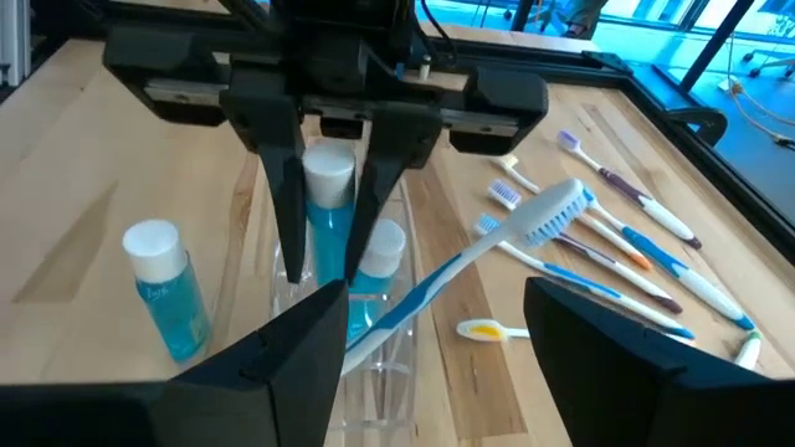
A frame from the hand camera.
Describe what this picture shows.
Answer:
Black robot grippers are working over a wooden table with small blue bottles, a clear holder and a number of toothbrushes.
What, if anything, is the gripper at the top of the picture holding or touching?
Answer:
A small white-capped bottle
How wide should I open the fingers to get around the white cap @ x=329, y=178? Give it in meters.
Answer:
It's about 0.020 m across.
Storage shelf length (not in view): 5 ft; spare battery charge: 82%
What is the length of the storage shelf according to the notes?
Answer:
The storage shelf is 5 ft long.
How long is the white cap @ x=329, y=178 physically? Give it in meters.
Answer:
Somewhere around 0.028 m.
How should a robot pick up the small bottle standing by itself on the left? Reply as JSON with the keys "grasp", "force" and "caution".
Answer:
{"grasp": "close the fingers around the sides of the bottle, below the cap", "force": "gentle but firm", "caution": "keep it upright and avoid knocking it over on the approach"}
